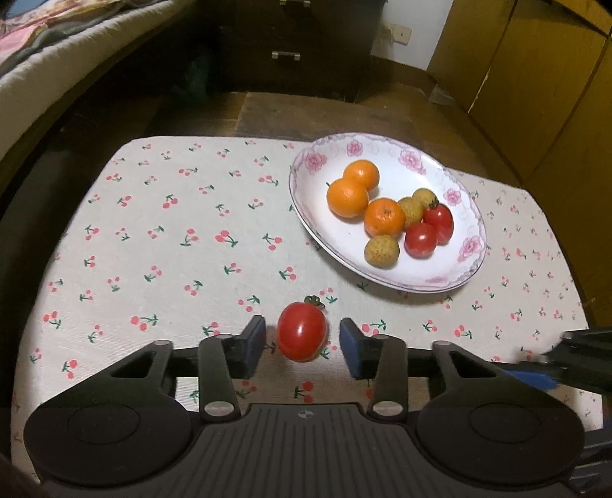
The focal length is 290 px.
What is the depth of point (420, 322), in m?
0.20
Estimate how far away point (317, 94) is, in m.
0.91
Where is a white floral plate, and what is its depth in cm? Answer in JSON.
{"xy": [406, 168], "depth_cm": 28.5}
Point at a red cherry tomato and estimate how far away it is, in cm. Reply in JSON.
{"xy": [302, 324], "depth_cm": 14.3}
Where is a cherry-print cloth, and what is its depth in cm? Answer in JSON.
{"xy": [187, 239], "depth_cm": 21.1}
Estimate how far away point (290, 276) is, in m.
0.21
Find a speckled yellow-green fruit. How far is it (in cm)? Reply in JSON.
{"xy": [381, 251], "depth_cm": 20.3}
